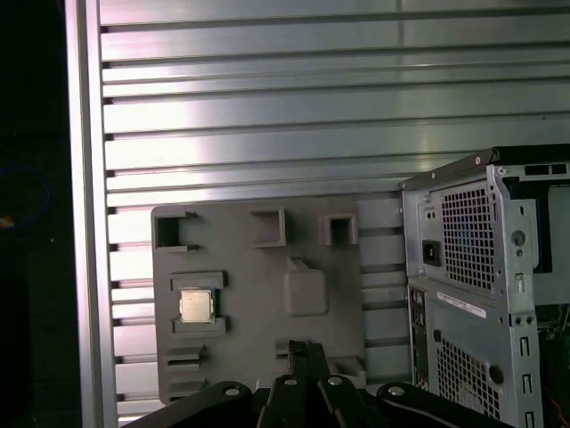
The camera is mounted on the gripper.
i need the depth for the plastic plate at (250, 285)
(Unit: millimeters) 373 millimeters
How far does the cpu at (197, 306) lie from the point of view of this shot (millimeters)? 357 millimeters
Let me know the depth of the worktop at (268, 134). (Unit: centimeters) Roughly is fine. 39 centimeters
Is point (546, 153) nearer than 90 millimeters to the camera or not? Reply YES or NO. NO
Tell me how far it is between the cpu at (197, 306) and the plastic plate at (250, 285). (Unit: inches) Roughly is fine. 2 inches
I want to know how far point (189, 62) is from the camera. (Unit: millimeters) 386 millimeters
